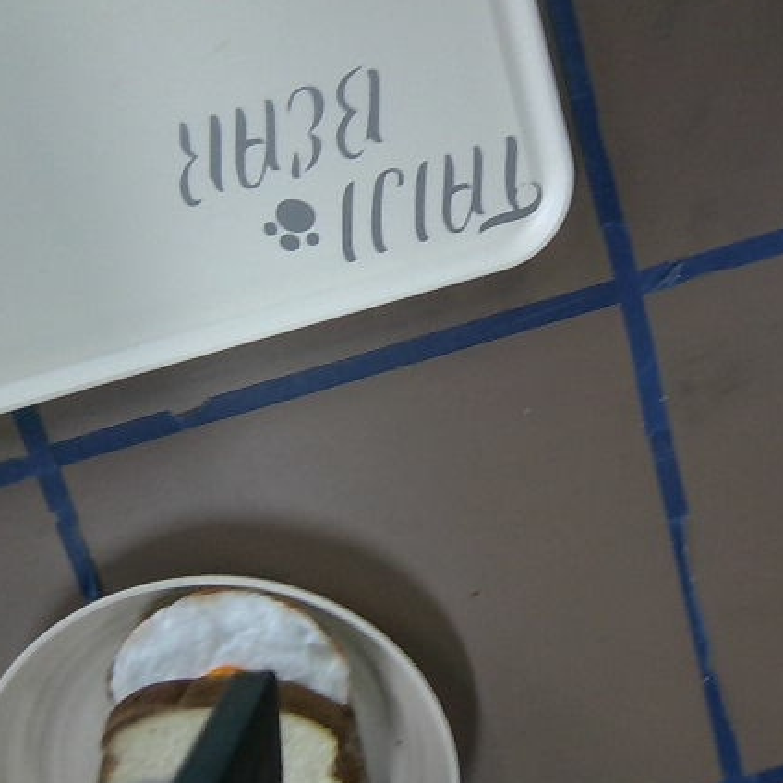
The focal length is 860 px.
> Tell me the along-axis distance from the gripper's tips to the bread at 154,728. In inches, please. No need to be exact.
6 inches.
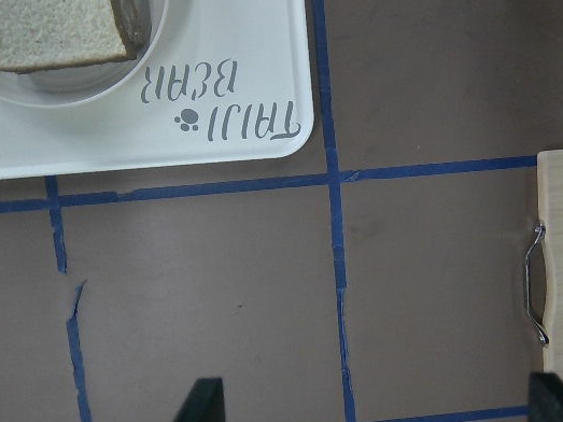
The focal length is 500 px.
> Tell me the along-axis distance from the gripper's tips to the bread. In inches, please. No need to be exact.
9 inches.
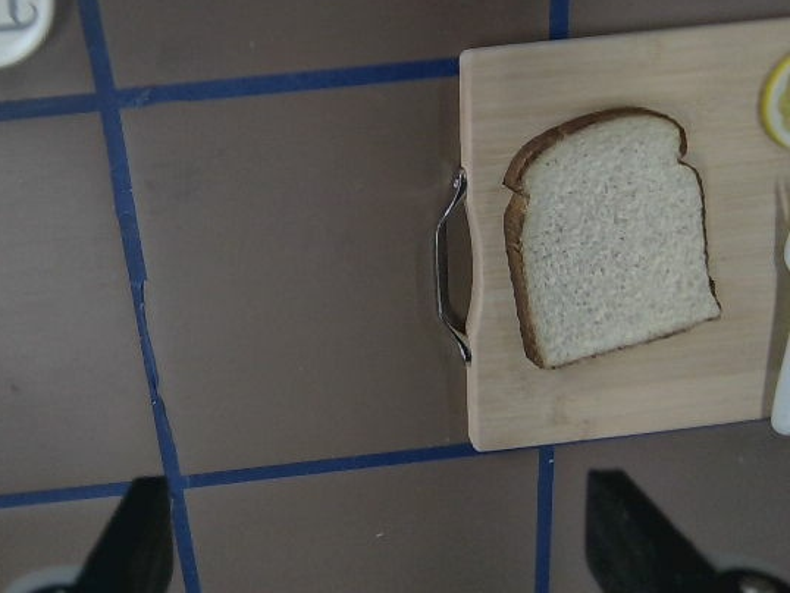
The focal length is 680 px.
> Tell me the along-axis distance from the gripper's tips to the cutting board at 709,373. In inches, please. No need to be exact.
10 inches.
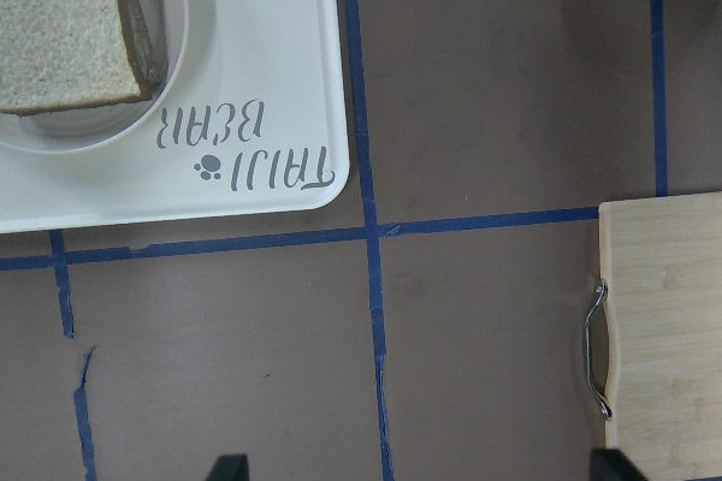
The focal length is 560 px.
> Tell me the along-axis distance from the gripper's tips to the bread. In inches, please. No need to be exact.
9 inches.
